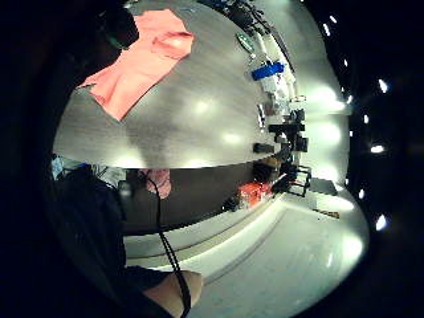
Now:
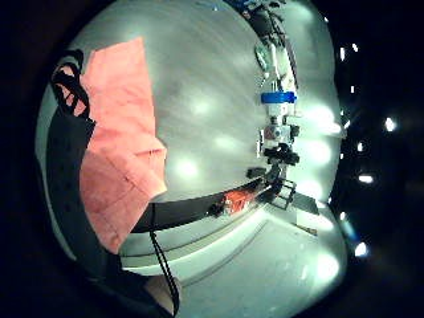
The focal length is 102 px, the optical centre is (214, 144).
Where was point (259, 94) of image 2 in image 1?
[249, 72]
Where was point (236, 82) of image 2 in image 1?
[223, 62]
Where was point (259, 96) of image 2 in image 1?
[249, 73]
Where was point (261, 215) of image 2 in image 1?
[280, 205]
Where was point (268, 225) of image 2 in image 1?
[288, 214]
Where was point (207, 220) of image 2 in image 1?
[224, 215]
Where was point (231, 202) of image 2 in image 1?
[246, 194]
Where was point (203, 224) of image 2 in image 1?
[221, 219]
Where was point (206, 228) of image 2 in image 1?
[224, 223]
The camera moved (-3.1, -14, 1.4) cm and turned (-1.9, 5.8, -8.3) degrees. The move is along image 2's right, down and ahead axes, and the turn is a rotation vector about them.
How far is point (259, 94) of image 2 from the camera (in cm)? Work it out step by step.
Match in image 1: (249, 72)
Lens distortion: too large to triangulate
Depth by eye ≈ 51.4 cm
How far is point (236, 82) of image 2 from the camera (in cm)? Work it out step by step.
Match in image 1: (223, 62)
Lens distortion: too large to triangulate
Depth by eye ≈ 37.9 cm
